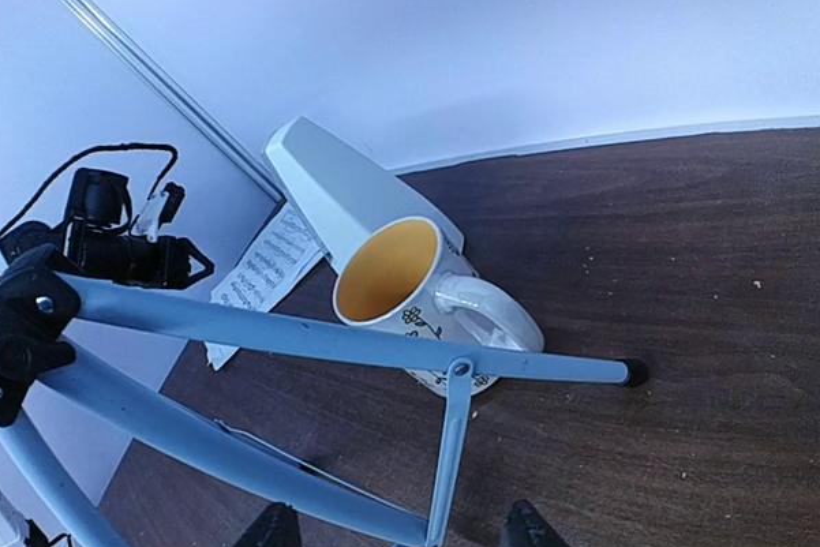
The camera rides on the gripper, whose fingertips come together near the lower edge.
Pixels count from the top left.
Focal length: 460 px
**Question:** I need to point straight at the tripod legs located at <303, 341>. How much left/right, how much up/down (meters)? A rough figure will do. Leave out the unit. Use signs: + is right and up.
**Answer:** -0.03, 0.00

**Question:** Is the tripod legs located at <303, 341> still farther away than 0.032 m along the line the tool tip is pointing? (yes/no)
**Answer:** yes

